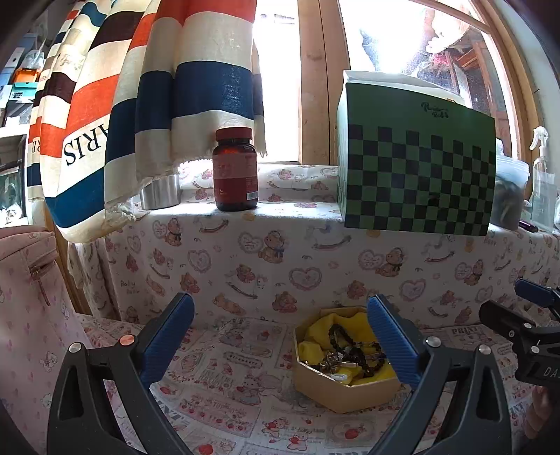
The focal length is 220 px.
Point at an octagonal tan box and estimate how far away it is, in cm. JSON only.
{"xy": [343, 392], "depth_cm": 12.5}
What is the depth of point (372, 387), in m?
0.122
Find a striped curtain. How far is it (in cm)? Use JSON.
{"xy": [158, 105], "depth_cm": 16.2}
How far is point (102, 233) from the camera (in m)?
0.273
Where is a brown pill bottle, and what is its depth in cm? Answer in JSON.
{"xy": [236, 172], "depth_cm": 24.0}
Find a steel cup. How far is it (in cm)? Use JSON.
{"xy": [161, 193], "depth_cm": 29.9}
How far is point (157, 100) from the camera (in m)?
0.160
